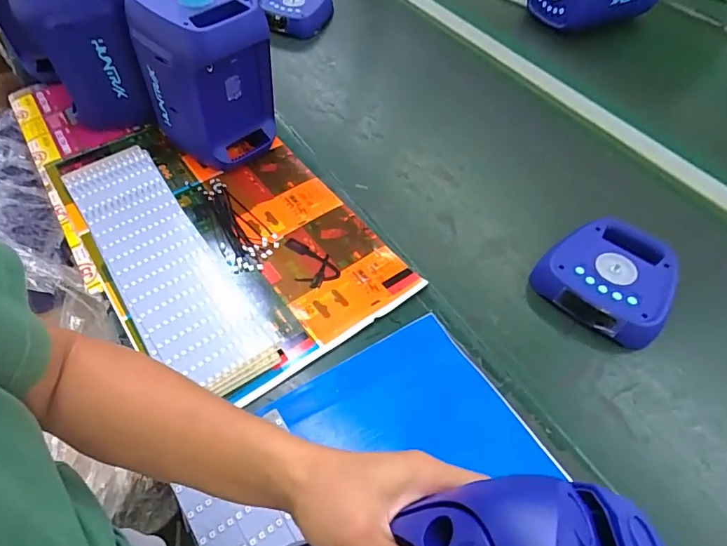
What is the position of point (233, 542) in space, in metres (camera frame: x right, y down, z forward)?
(-0.131, 0.268, 0.445)

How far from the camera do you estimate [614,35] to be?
1.046 meters

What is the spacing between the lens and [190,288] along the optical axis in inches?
23.62

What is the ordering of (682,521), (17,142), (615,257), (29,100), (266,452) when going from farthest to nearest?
1. (17,142)
2. (29,100)
3. (615,257)
4. (682,521)
5. (266,452)

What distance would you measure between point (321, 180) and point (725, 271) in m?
0.590

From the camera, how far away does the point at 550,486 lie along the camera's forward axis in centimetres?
20.9

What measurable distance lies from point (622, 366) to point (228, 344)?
1.599ft

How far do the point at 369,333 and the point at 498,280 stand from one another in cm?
20.6

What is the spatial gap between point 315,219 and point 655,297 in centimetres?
45.8

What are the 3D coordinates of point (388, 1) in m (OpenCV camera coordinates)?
(0.052, -0.610, 1.041)

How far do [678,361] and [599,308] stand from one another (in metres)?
0.110

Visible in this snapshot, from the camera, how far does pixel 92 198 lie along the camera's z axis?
664mm

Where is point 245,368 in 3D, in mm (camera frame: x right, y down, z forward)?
(-144, 115, 537)

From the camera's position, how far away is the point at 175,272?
614mm

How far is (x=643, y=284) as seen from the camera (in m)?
0.625

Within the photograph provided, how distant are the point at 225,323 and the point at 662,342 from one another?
1.825 ft

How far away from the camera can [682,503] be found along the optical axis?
1.686ft

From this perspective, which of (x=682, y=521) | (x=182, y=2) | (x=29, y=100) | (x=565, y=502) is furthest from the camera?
(x=29, y=100)

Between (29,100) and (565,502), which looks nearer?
(565,502)

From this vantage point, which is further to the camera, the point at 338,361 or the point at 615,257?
the point at 615,257

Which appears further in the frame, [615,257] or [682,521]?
[615,257]

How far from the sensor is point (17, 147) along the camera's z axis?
105.0cm

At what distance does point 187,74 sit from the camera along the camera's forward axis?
0.585 meters
